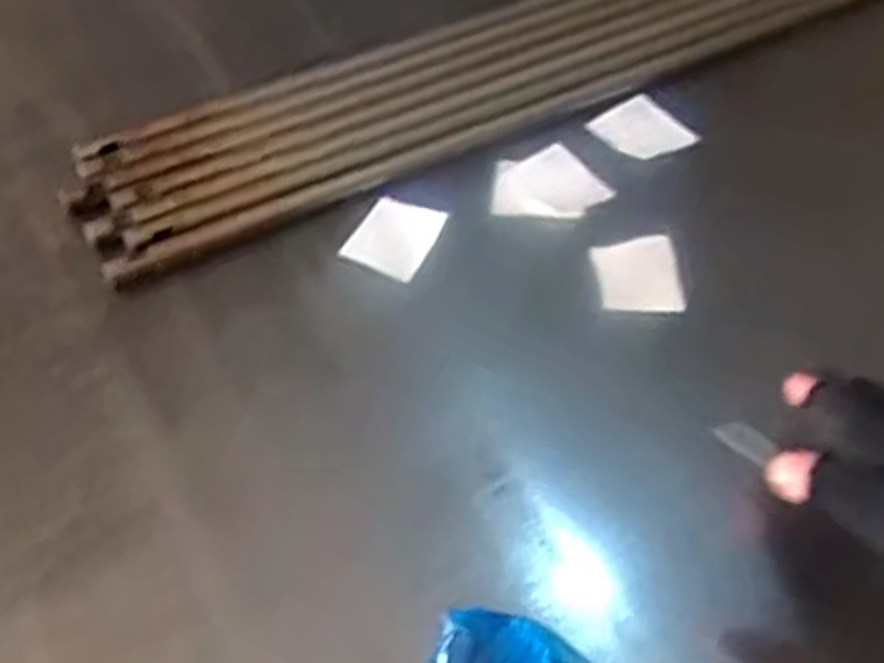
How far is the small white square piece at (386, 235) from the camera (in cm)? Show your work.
Edge pixels: (360, 222), (432, 251)
Physical size ≈ 4.7 cm
Apparent size = √((432 − 360)² + (251 − 222)²) = 78 px
Focal length ≈ 1090 px
Distance from the camera = focal length × physical size / apparent size = 1090 × 4.7 / 78 = 65.7 cm
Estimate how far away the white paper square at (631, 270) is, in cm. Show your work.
Edge pixels: (594, 275), (680, 275)
Physical size ≈ 5.1 cm
Apparent size = 680 − 594 = 86 px
Distance from the camera = focal length × physical size / apparent size = 1090 × 5.1 / 86 = 64.6 cm
